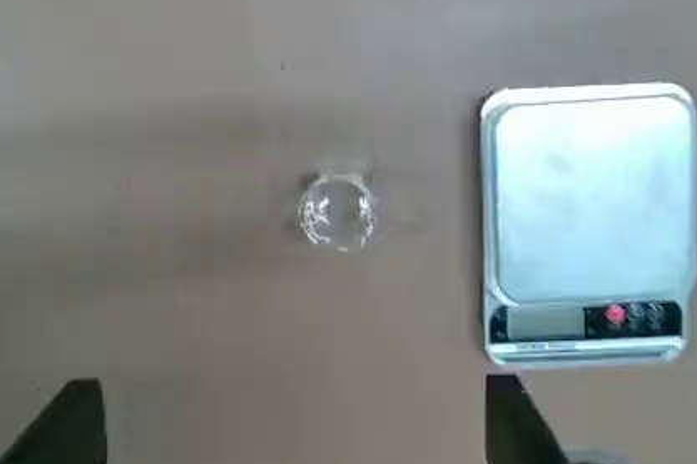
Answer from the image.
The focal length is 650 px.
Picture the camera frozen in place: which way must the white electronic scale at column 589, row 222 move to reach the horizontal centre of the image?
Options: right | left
left

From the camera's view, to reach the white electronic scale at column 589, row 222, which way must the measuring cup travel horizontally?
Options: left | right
right

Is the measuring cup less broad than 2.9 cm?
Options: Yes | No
No

